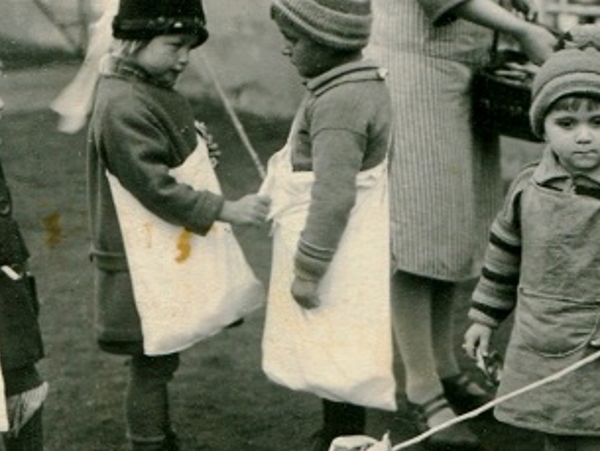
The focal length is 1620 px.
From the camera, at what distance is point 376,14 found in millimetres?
4641

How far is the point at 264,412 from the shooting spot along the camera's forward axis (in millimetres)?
5149

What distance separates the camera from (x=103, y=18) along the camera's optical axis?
4.62 meters

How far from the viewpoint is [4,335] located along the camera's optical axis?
4080mm

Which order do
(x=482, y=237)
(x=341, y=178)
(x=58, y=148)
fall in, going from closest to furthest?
(x=341, y=178), (x=482, y=237), (x=58, y=148)

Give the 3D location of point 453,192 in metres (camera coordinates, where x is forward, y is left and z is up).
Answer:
(4.63, -0.44, 0.09)

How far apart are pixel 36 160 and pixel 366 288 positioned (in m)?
4.91

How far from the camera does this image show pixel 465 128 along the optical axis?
465cm

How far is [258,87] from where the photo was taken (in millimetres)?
9450

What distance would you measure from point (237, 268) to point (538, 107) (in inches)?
42.5

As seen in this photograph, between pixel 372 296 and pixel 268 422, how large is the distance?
1044 mm

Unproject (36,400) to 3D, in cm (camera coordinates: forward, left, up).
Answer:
(418, 65, -43)

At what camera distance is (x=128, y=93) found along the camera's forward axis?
13.7ft

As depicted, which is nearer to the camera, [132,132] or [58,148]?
[132,132]

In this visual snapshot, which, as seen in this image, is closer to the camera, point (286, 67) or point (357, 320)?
point (357, 320)

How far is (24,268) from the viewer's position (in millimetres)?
4148

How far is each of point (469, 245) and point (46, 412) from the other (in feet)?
4.88

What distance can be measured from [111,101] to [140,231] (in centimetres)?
34

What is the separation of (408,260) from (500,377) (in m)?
0.86

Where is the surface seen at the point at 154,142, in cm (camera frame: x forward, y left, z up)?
(418, 37, 21)

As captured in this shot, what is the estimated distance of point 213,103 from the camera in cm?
1041

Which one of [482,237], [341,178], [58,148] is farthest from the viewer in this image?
[58,148]

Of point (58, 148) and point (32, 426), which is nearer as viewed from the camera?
point (32, 426)
